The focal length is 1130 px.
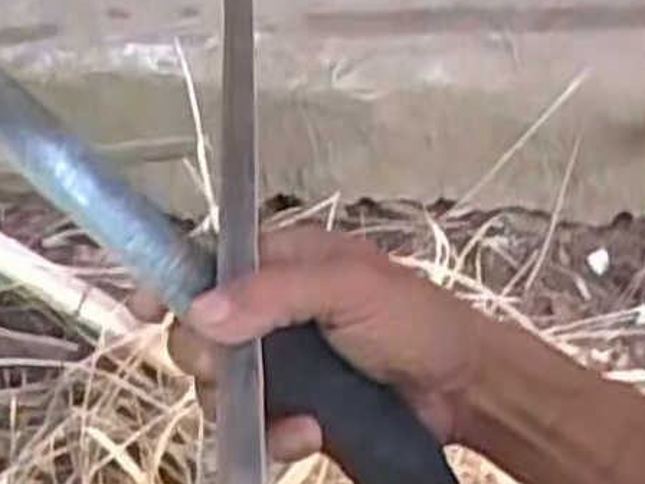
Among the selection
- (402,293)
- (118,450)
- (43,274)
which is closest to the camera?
(402,293)

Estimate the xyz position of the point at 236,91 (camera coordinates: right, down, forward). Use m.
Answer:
(-0.044, -0.077, 0.583)

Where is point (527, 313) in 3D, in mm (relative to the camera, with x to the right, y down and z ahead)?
(289, 101, 1606)

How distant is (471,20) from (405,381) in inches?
55.77

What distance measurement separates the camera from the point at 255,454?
0.386m

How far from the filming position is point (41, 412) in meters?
1.320

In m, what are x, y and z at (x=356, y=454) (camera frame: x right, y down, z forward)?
(0.013, 0.082, 0.433)

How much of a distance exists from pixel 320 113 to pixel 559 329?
470mm

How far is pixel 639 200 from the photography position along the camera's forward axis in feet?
5.762

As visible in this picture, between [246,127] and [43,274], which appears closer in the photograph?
[246,127]

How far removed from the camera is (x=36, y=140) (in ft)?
1.553

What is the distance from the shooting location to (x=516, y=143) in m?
1.739

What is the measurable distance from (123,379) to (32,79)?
1.821 feet

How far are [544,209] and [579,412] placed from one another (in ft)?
4.374

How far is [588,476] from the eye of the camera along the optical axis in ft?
1.512

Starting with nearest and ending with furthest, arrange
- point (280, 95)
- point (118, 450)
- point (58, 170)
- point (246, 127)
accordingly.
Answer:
point (58, 170), point (246, 127), point (118, 450), point (280, 95)

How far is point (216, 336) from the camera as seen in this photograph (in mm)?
422

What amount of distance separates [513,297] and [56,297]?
2.200 ft

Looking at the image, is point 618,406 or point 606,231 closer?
point 618,406

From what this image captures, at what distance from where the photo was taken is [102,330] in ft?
4.290

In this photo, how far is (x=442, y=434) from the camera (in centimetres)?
46.2

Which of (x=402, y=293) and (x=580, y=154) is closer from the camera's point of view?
(x=402, y=293)

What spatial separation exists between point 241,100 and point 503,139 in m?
1.192
